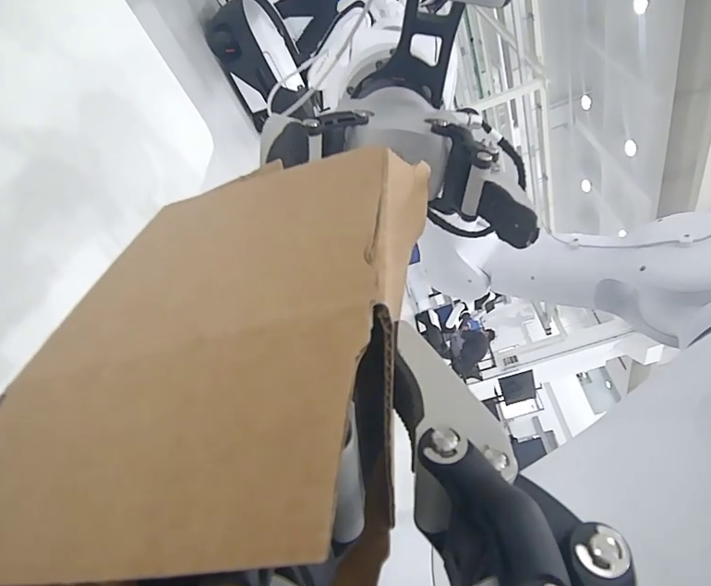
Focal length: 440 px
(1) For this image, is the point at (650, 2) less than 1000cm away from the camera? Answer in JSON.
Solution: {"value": true}
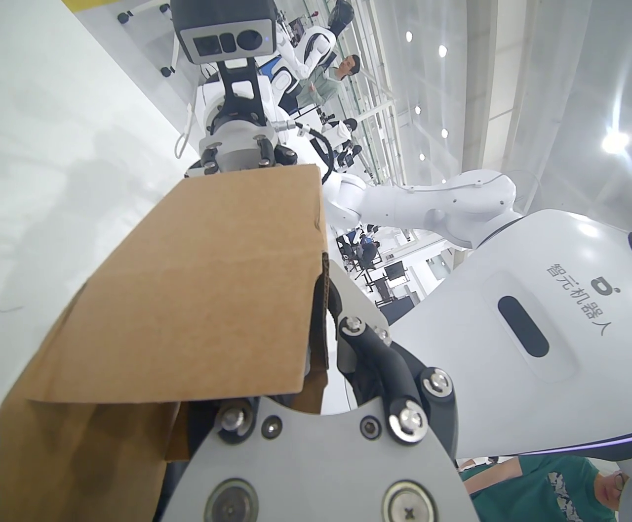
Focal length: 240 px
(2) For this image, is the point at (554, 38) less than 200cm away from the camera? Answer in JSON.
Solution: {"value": false}
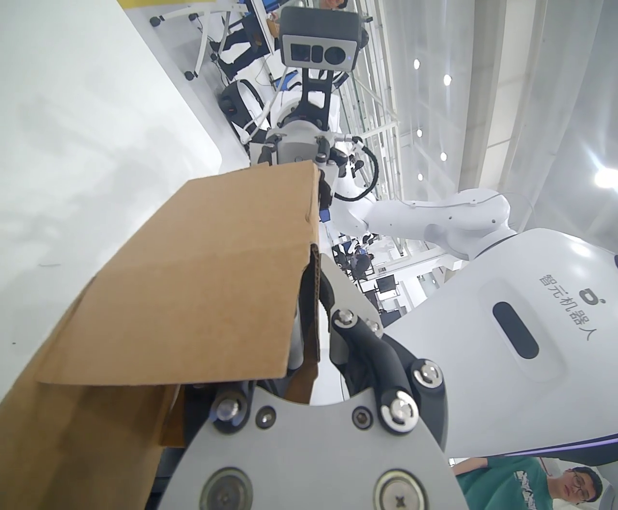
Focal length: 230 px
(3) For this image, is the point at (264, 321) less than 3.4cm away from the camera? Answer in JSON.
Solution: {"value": false}
